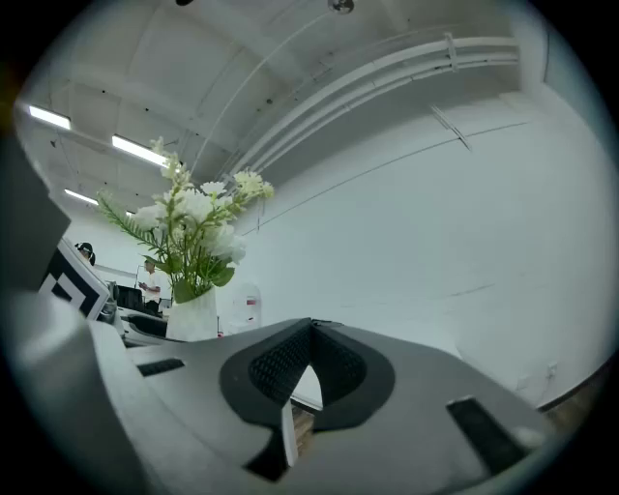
Measured in 3D, the distance from the spot at pixel [378, 237] to the spot at pixel [260, 249] is 5.7 feet.
The distance of the spot at pixel [360, 247] from the spot at pixel [418, 328] is about 2.6 feet.
The spot at pixel [228, 152] sits 8.4 feet from the camera.
The distance between the camera and the spot at pixel [418, 328] comes out to 2.7 feet.
Measured from the camera, the spot at pixel [378, 237] is 3.9 feet away.
The extra depth of the spot at pixel [260, 249] over the spot at pixel [360, 247] is 3.2 feet.
The camera sees the spot at pixel [300, 214] at a depth of 6.2 feet.
From where the picture was taken, the spot at pixel [282, 119] is about 4.6 feet away.
